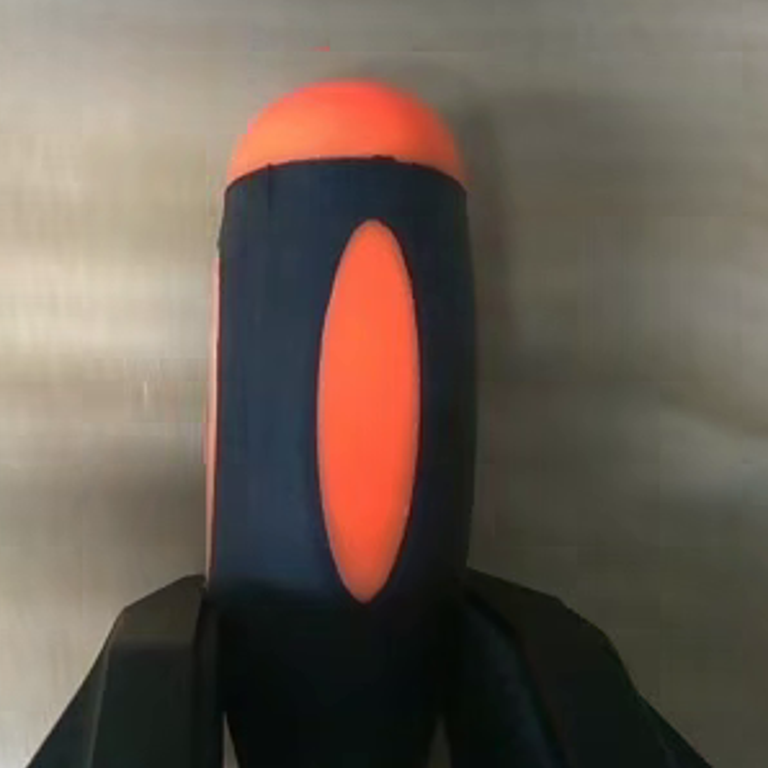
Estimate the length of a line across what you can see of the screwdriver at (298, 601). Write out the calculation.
Physical span ≈ 2.1 cm
Endpoints: (212, 601), (454, 601)
Span in pixels = 454 − 212 = 242 px
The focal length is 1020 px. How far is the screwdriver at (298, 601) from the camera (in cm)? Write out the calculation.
Depth = focal length × physical span / span in pixels = 1020 × 2.1 / 242 = 8.9 cm
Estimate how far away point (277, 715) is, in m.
0.088
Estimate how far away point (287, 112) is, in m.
0.091
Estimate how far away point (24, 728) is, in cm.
10.8
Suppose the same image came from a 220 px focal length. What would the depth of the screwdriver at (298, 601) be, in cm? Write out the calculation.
Depth = focal length × physical span / span in pixels = 220 × 2.1 / 242 = 1.9 cm
